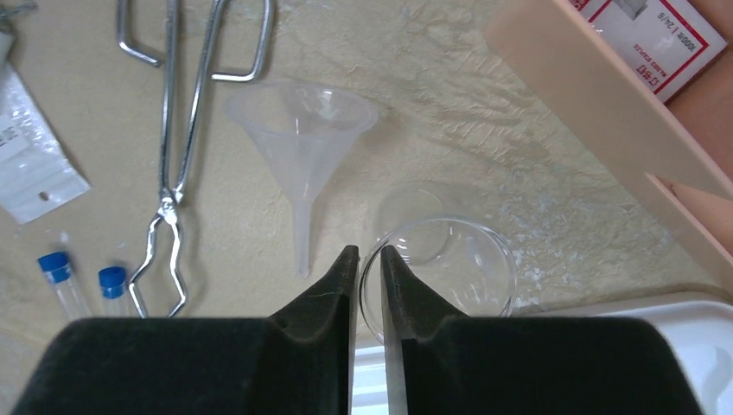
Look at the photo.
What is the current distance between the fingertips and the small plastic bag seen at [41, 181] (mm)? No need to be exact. 204 mm
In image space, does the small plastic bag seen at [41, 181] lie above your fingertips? yes
